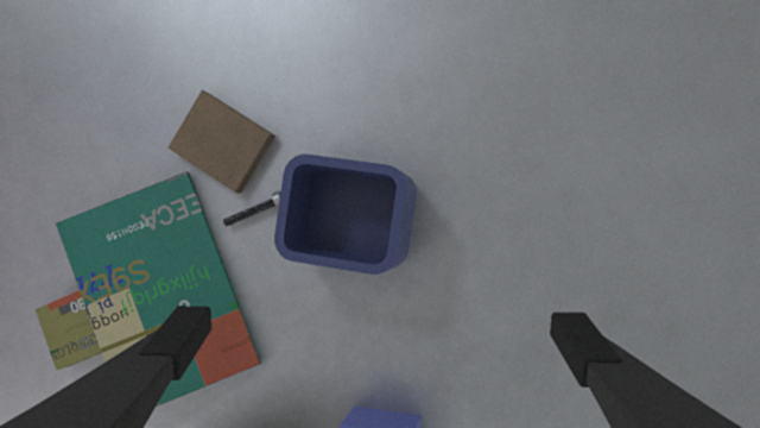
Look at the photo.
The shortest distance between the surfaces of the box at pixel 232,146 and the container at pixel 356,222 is 1.3 in.
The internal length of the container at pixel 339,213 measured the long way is 2.4 in.
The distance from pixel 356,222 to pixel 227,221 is 3.4 in.
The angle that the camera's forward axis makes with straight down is 10 deg.
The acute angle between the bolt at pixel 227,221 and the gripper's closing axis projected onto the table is 23 deg.
